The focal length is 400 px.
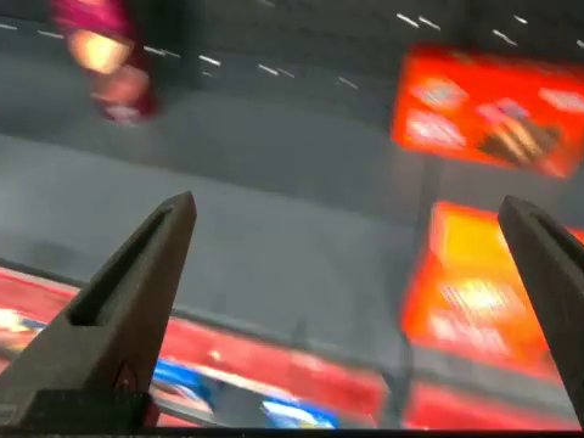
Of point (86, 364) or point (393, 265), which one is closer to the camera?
point (86, 364)

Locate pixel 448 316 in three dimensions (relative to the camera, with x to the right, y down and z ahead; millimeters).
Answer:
(101, 63, 250)

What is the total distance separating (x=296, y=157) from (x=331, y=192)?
59 millimetres

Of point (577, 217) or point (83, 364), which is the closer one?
point (83, 364)

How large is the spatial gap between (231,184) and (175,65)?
21.4cm

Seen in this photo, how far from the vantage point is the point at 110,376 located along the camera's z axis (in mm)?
74

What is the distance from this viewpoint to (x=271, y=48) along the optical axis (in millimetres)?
468

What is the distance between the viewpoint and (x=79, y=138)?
1.444ft

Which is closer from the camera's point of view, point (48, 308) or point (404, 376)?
point (404, 376)

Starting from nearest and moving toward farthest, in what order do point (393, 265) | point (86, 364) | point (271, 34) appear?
point (86, 364)
point (393, 265)
point (271, 34)

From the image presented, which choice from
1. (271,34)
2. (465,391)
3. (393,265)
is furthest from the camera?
(271,34)

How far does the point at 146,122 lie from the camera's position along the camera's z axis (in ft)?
1.48

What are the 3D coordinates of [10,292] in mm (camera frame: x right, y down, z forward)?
(-228, 60, 340)

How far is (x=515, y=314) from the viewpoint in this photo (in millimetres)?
228

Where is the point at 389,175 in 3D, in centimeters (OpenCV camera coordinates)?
(9.7, -4.3, 38.7)

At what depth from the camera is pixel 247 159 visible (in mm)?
408

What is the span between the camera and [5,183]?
403mm

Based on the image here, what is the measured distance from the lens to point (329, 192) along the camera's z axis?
0.38 m

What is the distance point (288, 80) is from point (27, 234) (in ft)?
1.03

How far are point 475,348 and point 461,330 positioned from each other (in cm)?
2.3

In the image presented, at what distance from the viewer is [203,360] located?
31.3cm

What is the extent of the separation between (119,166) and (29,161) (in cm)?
9.4

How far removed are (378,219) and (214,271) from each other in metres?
0.15
